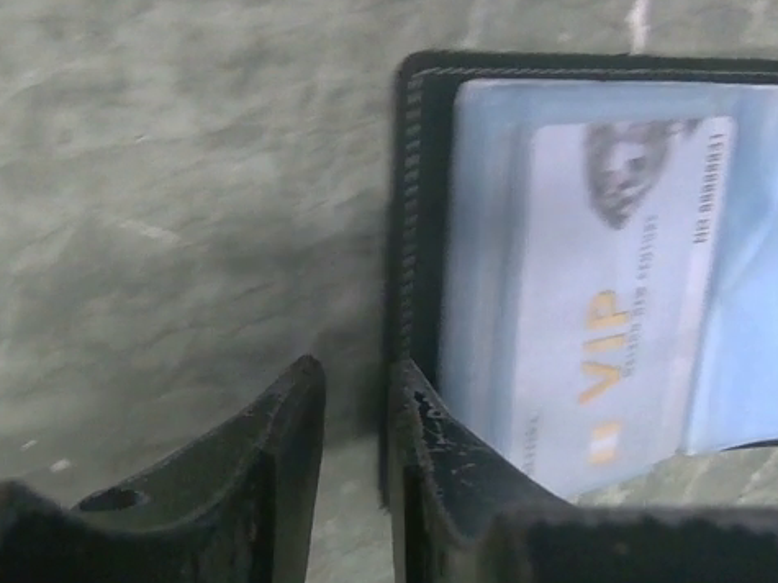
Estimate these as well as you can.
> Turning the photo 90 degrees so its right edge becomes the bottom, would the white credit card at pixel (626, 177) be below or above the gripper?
below
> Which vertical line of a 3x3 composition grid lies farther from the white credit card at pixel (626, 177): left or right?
left
